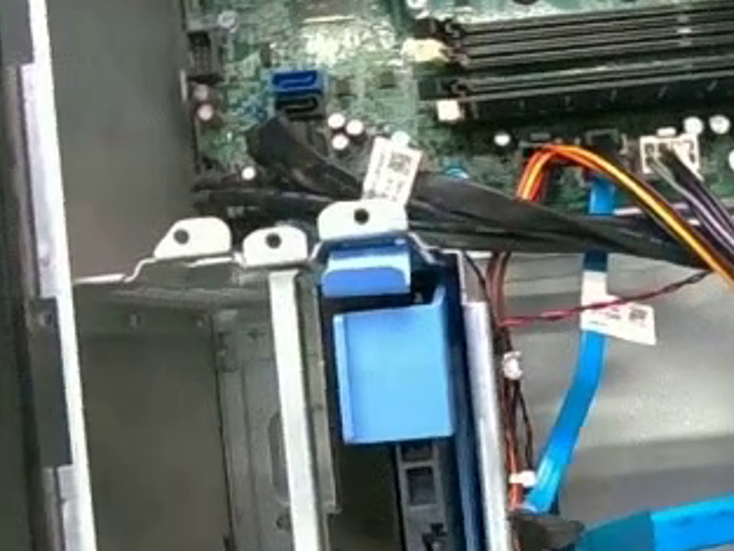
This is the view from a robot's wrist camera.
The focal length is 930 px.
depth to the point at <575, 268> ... 11.5 inches
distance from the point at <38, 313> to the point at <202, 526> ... 5.6 inches
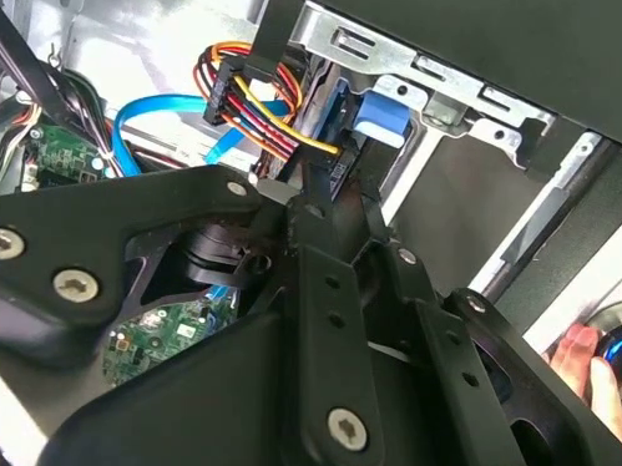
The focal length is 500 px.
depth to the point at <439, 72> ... 5.5 inches
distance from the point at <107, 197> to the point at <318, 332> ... 1.7 inches
